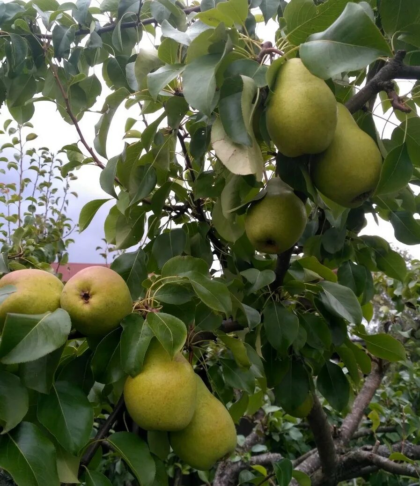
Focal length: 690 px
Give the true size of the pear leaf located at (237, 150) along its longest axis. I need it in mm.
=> That's around 89 mm.
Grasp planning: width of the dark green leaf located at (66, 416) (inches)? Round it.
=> 2 in, roughly.
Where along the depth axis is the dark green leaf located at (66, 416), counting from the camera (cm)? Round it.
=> It's about 64 cm away.
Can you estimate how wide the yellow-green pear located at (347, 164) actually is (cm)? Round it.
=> Somewhere near 7 cm.
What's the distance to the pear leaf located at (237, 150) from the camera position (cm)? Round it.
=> 63 cm.
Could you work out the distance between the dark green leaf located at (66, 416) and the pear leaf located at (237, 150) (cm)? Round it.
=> Close to 29 cm.
